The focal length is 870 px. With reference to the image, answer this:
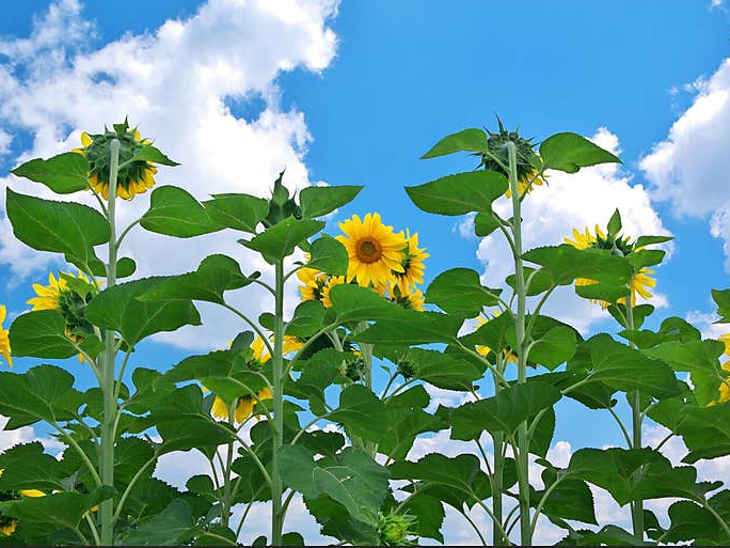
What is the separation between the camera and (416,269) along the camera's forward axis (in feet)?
11.9

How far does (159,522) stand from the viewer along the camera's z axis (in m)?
2.08

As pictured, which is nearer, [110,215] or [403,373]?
[110,215]

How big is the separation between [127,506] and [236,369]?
2.90ft

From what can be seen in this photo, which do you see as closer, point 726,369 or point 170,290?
point 170,290

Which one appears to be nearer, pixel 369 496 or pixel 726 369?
pixel 369 496

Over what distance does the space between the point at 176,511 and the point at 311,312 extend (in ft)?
1.94

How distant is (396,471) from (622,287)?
3.11ft

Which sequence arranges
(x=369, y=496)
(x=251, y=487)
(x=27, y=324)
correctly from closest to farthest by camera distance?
(x=369, y=496), (x=27, y=324), (x=251, y=487)

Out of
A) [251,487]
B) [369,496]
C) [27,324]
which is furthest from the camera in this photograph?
[251,487]

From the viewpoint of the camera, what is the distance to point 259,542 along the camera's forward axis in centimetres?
287

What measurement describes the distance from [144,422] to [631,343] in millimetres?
1658

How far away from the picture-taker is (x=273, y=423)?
2.09 m

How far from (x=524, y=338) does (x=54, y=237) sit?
49.1 inches

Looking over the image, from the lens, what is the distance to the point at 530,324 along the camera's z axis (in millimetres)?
2283

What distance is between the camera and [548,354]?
2393 millimetres

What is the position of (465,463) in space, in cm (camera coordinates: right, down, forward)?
(28, 52, 238)

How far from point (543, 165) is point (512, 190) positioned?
116 millimetres

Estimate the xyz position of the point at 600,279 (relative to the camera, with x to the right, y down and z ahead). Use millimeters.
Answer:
(620, 14, 2297)

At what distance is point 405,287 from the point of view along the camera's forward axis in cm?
360

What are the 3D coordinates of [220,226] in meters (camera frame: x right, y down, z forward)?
(-0.38, -0.12, 2.29)

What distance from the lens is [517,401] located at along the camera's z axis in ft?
6.71

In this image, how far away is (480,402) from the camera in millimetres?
2047
